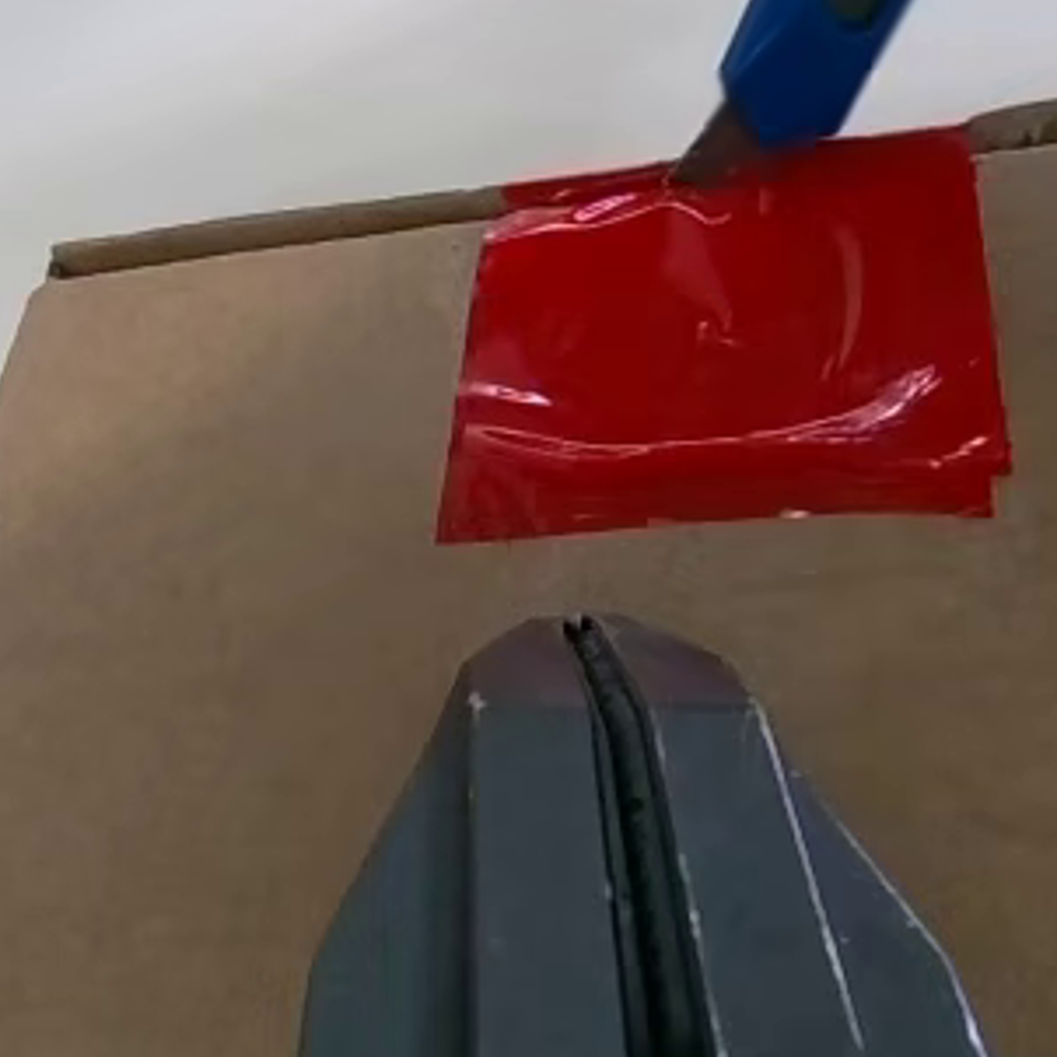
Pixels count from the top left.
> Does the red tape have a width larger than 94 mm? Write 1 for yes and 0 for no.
0
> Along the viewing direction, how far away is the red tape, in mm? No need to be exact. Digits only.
119
